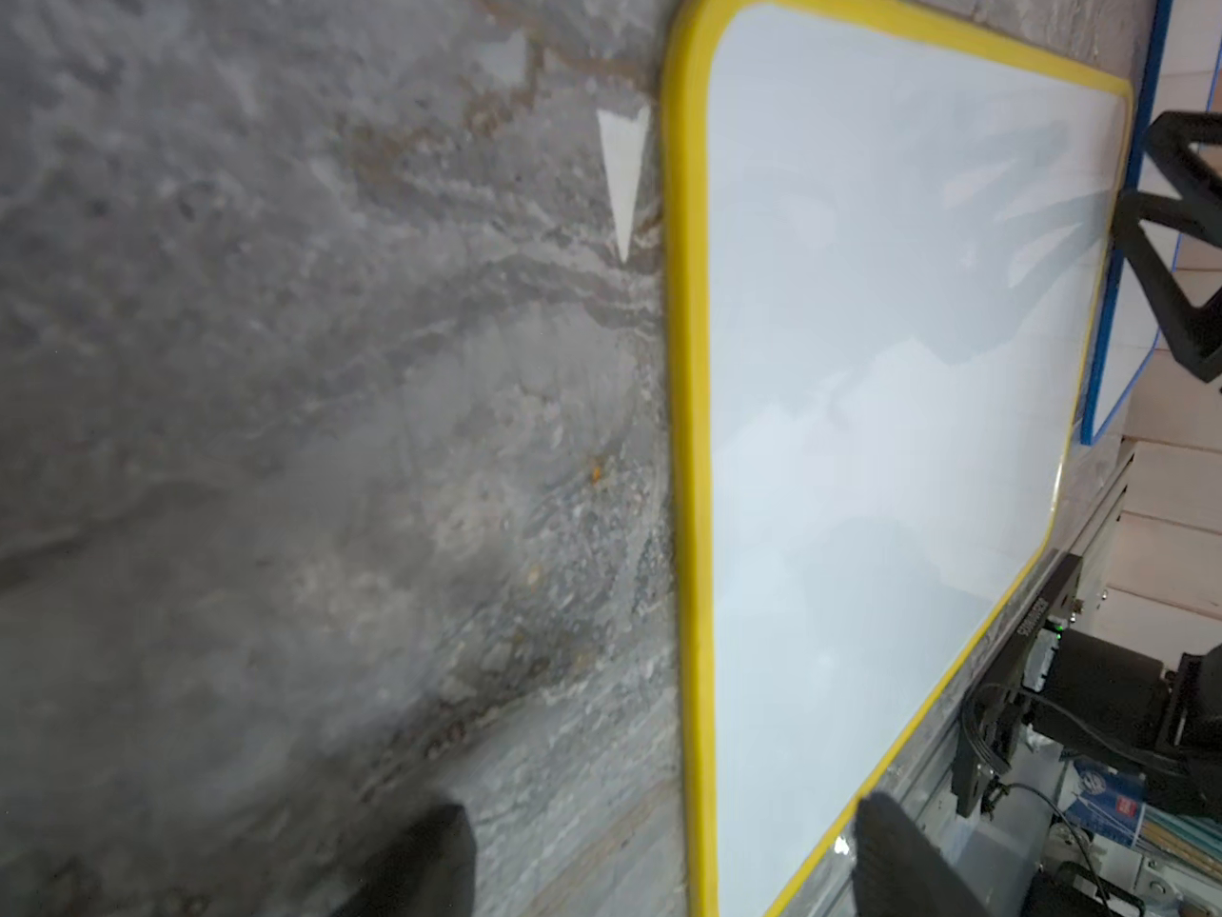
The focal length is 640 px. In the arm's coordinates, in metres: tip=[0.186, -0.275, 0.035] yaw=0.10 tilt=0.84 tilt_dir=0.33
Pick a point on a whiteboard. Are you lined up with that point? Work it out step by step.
Whiteboard: pixel (900, 159)
Spot straight below the gripper: (567, 746)
Error right in the image ≈ 0.099 m
Error up in the image ≈ 0.095 m
Image right, in the arm's axes = (cos(yaw), sin(yaw)) = (cos(0.10), sin(0.10)) = (0.995, 0.100)
Image up, in the arm's axes = (-sin(yaw), cos(yaw)) = (-0.100, 0.995)
Move = error right × image right + error up × image up = 0.099 × (0.995, 0.100) + 0.095 × (-0.100, 0.995) = (0.089, 0.104) m
New position = tip + move = (0.186, -0.275) + (0.089, 0.104) = (0.275, -0.171) m
Length of the move = √(0.089² + 0.104²) = 0.137 m
Lined up (within 0.02 m)? 0.137 ≥ 0.02, so no
